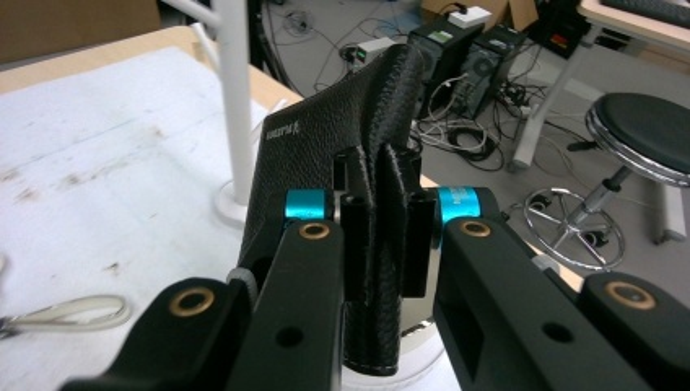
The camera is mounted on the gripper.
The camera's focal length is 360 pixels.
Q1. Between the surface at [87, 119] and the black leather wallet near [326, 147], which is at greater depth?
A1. surface at [87, 119]

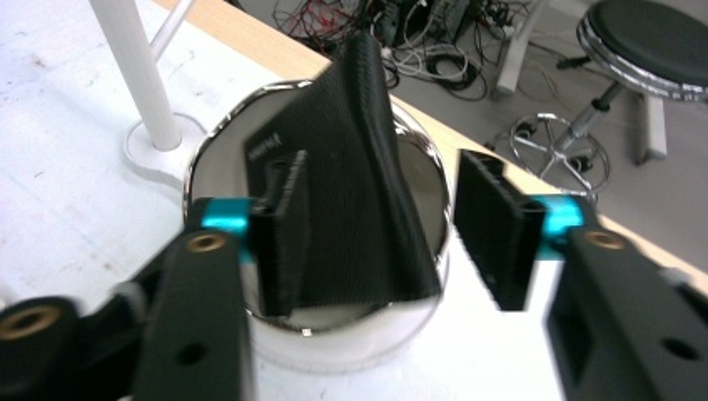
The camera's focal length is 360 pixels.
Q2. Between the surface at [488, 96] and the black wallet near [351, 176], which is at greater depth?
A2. surface at [488, 96]

